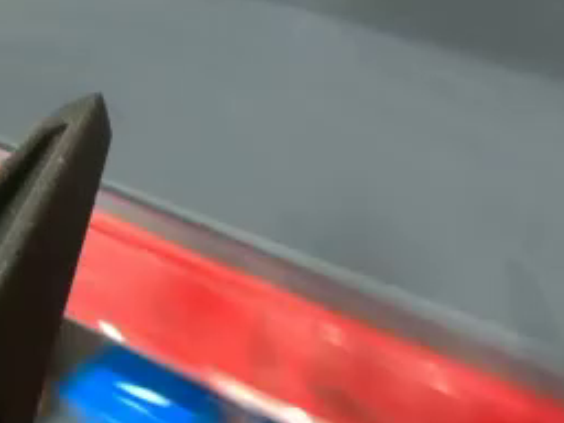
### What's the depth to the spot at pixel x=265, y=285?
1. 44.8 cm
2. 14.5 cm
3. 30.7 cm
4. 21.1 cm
4.

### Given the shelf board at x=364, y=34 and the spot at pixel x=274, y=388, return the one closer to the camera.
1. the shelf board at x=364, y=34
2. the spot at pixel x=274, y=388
2.

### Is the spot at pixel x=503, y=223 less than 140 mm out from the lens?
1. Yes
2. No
2.

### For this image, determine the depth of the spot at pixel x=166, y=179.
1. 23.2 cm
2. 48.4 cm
1.

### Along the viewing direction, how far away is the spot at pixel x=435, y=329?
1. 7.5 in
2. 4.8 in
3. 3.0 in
1.

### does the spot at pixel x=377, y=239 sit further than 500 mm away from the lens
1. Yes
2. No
2.

